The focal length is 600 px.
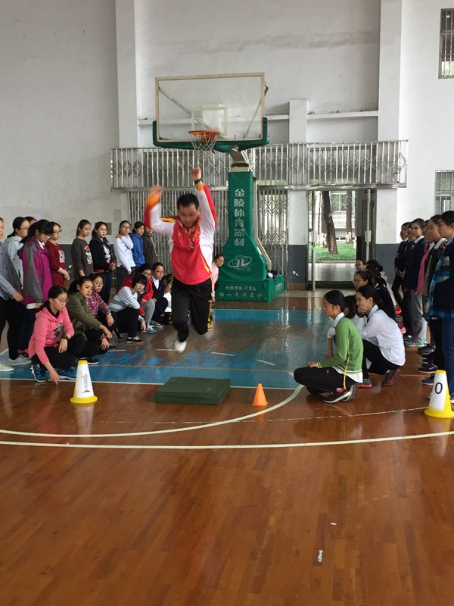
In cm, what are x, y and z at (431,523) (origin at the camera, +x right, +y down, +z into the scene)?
(108, 116, 316)

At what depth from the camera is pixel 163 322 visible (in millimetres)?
8914

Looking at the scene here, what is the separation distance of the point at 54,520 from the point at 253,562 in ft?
3.71

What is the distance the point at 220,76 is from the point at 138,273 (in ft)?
14.9

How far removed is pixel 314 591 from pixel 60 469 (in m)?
1.96

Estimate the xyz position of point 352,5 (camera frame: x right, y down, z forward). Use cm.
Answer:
(264, -626, 1265)

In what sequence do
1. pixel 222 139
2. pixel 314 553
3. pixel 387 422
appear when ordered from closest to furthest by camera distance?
pixel 314 553 < pixel 387 422 < pixel 222 139

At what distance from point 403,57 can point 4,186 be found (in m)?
9.47

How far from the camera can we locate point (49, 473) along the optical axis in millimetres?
3812

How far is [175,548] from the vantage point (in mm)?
2926

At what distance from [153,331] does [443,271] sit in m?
4.39

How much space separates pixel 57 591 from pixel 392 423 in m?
2.95

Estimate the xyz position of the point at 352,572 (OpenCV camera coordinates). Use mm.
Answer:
(567, 1210, 2701)

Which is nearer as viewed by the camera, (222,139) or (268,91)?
(222,139)

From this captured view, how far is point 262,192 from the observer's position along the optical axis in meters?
13.2

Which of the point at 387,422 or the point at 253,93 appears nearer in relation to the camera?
the point at 387,422

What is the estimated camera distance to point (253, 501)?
3416 mm

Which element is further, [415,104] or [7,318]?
[415,104]

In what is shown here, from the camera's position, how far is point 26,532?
3074mm

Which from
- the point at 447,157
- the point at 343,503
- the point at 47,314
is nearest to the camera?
the point at 343,503

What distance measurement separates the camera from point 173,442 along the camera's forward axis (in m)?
4.34

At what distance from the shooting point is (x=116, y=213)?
1388 centimetres

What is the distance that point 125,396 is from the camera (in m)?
5.45
